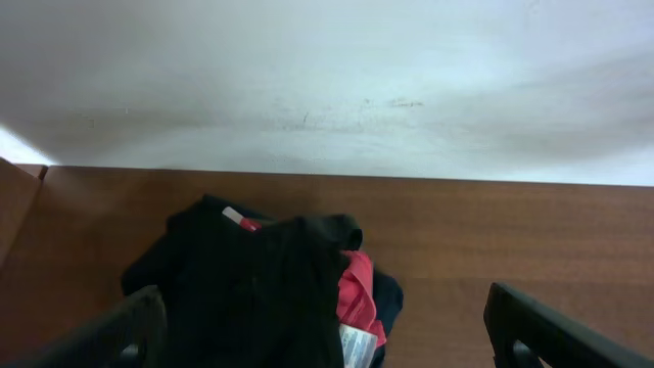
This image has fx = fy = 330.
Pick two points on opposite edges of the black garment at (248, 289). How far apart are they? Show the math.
Actual size ≈ 21.7 cm
Edges: (125, 272), (336, 302)
Size in pixels = √((336 − 125)² + (302 − 272)²) = 213 px
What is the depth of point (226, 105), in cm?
37.1
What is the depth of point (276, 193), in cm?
50.0
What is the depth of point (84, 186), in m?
0.501
